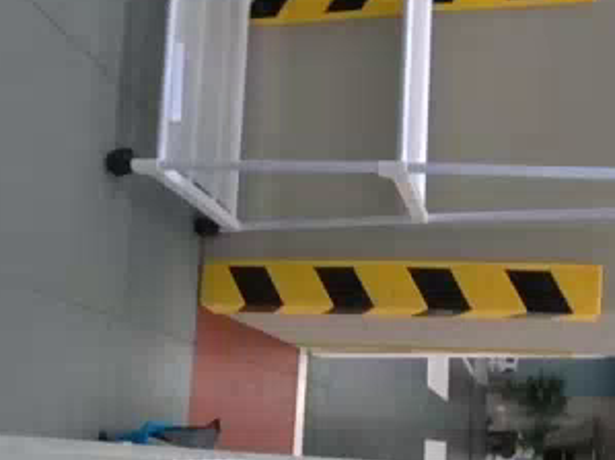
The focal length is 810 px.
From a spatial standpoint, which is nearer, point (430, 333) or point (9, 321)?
point (9, 321)

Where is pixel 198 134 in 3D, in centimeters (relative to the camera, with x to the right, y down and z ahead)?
(-19.5, -16.8, 147.3)

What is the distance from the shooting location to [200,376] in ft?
5.596

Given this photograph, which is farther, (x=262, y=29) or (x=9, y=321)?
(x=262, y=29)

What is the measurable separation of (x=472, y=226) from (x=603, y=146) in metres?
0.277

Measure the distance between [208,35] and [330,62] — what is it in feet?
0.965

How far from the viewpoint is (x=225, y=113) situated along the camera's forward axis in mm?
1595

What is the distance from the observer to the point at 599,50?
1563 millimetres

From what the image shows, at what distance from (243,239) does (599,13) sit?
2.648 ft

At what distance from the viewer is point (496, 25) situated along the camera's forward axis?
5.347 ft

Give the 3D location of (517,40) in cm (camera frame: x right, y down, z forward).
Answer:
(40.4, -36.3, 161.2)

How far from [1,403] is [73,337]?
0.189 metres

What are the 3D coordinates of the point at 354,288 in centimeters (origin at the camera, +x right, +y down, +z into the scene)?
(9.1, 11.5, 156.7)

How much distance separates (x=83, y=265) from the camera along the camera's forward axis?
1.307 meters

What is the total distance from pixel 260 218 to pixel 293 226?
0.084 metres

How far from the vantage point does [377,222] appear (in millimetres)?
1550

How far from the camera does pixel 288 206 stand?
1647mm

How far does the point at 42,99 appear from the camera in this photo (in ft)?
3.997

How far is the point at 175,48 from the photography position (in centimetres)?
136.6

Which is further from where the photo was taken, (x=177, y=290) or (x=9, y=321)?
(x=177, y=290)

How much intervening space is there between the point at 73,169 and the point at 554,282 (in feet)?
2.826
